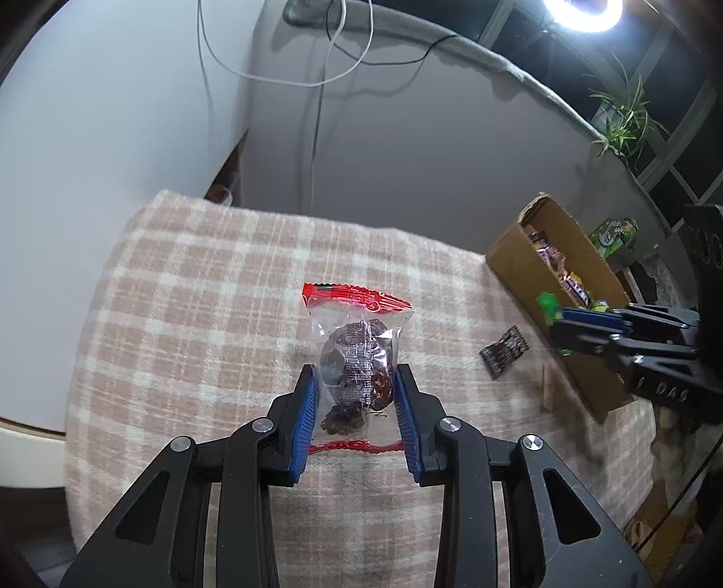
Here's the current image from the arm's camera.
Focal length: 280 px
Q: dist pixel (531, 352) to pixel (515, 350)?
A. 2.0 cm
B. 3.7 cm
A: B. 3.7 cm
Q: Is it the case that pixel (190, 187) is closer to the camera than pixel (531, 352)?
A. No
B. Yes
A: A. No
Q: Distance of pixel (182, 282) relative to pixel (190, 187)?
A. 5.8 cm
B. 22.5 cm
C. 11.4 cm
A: B. 22.5 cm
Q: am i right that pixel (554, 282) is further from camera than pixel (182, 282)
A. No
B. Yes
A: B. Yes
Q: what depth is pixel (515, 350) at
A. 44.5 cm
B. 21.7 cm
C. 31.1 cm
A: B. 21.7 cm
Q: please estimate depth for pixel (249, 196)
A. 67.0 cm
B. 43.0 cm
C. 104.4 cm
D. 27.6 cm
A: A. 67.0 cm
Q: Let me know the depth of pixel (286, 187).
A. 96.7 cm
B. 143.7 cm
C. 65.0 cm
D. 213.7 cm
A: C. 65.0 cm
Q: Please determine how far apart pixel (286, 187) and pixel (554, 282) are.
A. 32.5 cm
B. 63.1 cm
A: B. 63.1 cm
